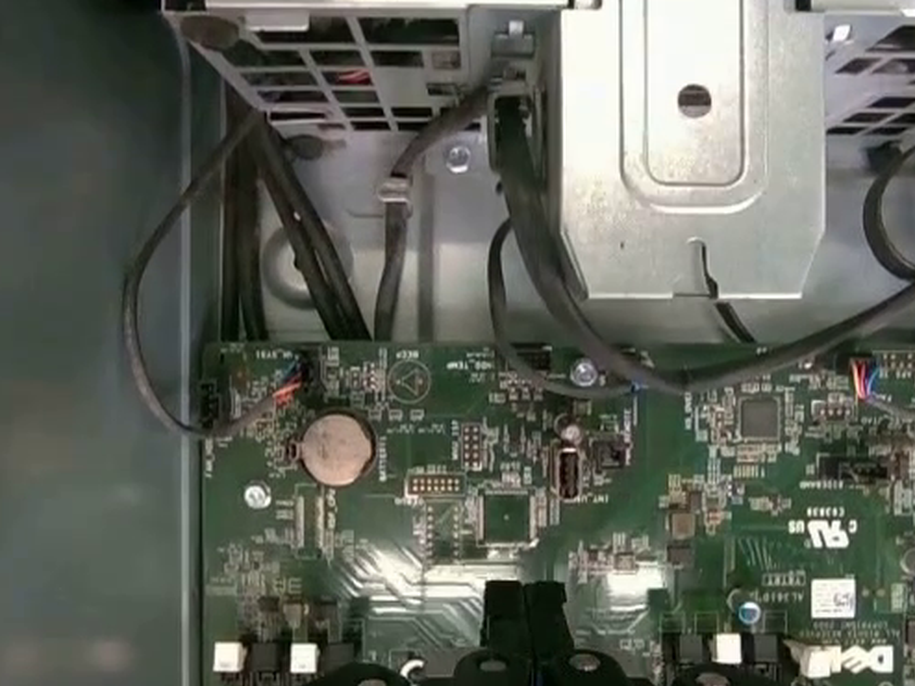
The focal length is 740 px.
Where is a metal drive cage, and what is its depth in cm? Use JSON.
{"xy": [689, 60], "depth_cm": 13.2}
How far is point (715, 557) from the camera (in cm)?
21.4
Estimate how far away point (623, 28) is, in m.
0.13
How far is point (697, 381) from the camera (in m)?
0.20
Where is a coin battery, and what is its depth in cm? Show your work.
Position in the image: (336, 447)
Edges: (308, 476), (366, 418)
Size in the image = √((366 - 308)² + (476 - 418)²) = 82 px
Real size ≈ 2.3 cm
Distance from the camera = focal length · real size / size in the image = 740 · 2.3 / 82 = 20.8 cm
